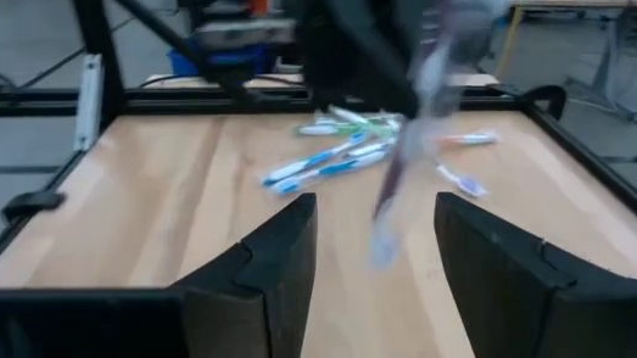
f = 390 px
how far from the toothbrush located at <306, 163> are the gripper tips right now Approx. 445 mm
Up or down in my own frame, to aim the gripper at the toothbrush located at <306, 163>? Down
